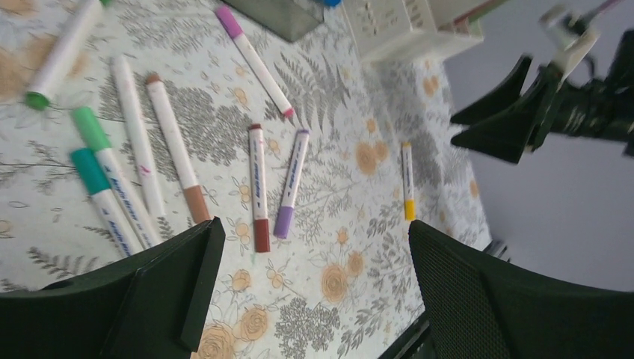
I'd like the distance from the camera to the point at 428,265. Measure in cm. Roughly 12.2 cm from the viewpoint.
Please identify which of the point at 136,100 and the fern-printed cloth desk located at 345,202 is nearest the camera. It looks like the point at 136,100 is nearer.
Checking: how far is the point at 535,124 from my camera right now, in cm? Roughly 35.0 cm.
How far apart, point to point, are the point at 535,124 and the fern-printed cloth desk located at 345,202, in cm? Straight line: 22.8 cm.
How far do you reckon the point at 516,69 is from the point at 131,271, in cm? Just about 48.1 cm.
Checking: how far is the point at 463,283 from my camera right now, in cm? Around 9.1 cm.
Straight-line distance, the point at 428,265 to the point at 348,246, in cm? I'd say 26.4 cm.
